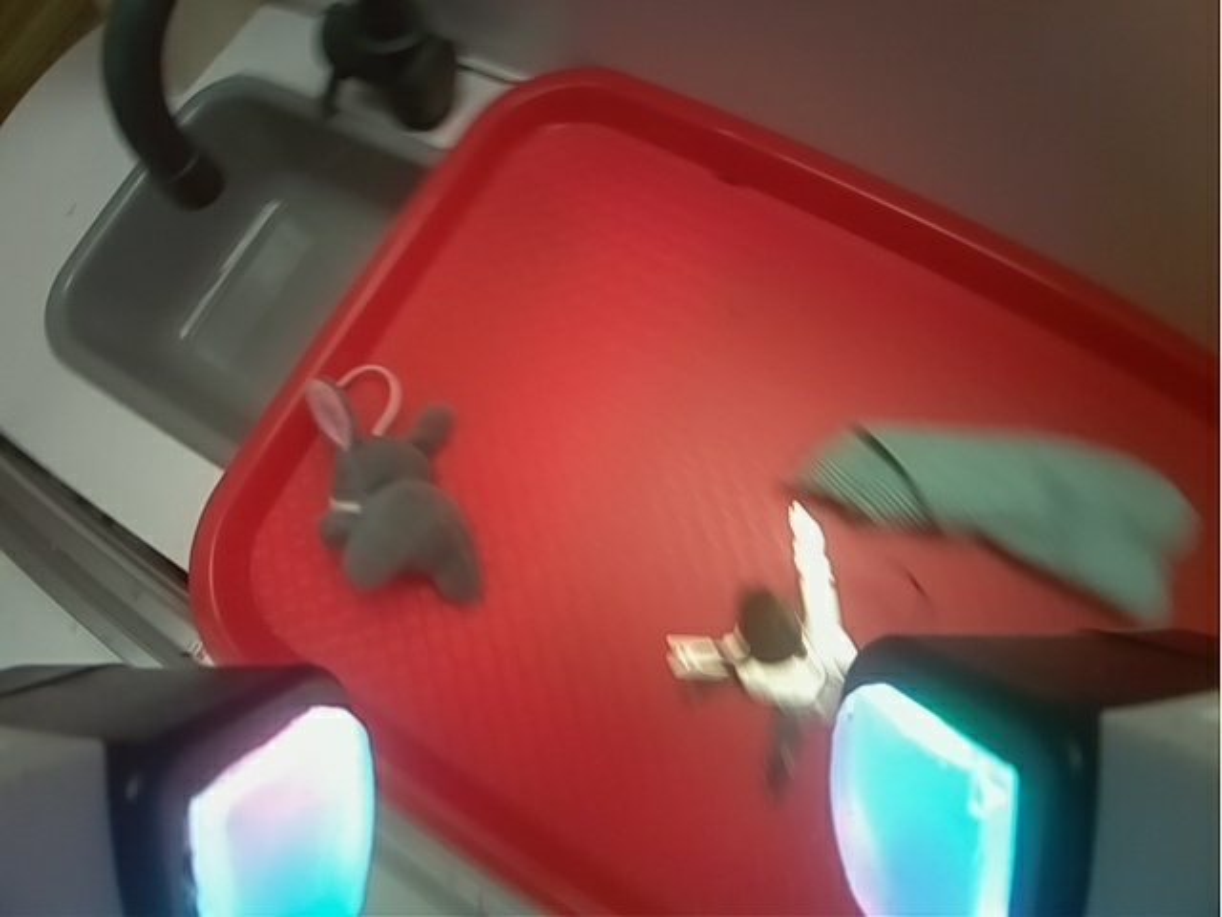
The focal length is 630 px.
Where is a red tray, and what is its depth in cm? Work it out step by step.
Position in the image: (655, 297)
Opposite edges: (504, 875), (946, 212)
Apparent span = sqrt((946 - 504)^2 + (875 - 212)^2) = 797 px
True span ≈ 30.3 cm
Depth = focal length * true span / apparent span = 630 * 30.3 / 797 = 24.0 cm
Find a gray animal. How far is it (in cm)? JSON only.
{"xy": [392, 524], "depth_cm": 20.4}
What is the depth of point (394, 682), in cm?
23.5
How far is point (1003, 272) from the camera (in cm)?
24.3
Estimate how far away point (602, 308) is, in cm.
26.3
